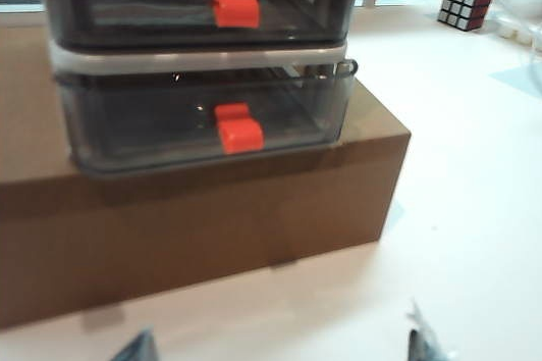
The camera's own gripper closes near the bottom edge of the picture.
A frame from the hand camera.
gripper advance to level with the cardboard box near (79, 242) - 12 centimetres.
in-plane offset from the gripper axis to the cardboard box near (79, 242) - Left: 11 centimetres / down: 7 centimetres.
